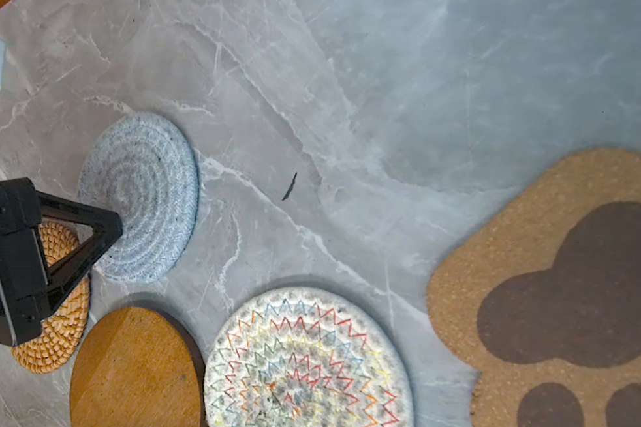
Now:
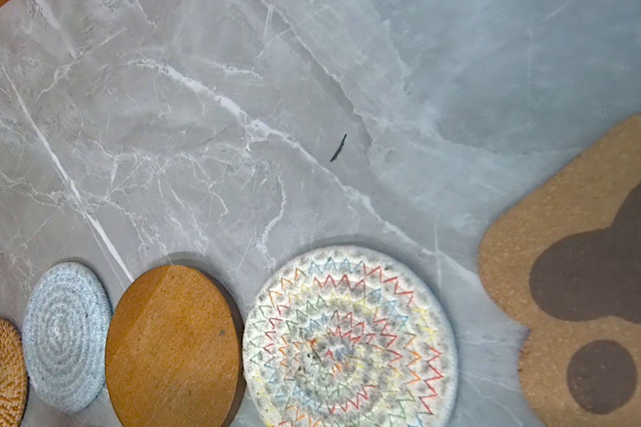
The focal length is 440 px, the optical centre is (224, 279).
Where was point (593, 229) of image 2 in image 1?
[534, 271]
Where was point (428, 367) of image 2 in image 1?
[384, 411]
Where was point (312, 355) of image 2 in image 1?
[272, 399]
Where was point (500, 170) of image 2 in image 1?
[445, 209]
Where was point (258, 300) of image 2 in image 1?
[217, 343]
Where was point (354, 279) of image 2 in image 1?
[309, 321]
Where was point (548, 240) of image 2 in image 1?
[493, 281]
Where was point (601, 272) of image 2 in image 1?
[545, 314]
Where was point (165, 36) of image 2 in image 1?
[118, 73]
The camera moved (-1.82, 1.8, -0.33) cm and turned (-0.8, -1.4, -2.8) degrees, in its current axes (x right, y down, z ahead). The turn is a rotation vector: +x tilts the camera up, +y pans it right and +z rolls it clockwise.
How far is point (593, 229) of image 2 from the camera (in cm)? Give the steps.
Match in image 1: (534, 271)
Lens distortion: small
Without the rotation = (534, 271) rotated by (0.8, 1.4, 2.8) degrees = (551, 280)
Disparity in y = 280 − 229 = 51 px
Pixels from centre = 280 − 279 = 1 px
Depth = (focal length × move down − pixels from centre × move ahead) ÷ disparity = (440 × 1.8 − 1 × (-0.33)) ÷ 51 = (792 − (-0.33)) ÷ 51 = 792.33 ÷ 51 = 15.5 cm
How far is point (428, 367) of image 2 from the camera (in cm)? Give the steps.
Match in image 1: (384, 411)
Lens distortion: small, but non-square pixels can throw off triangulation
Depth by eye ≈ 19.2 cm
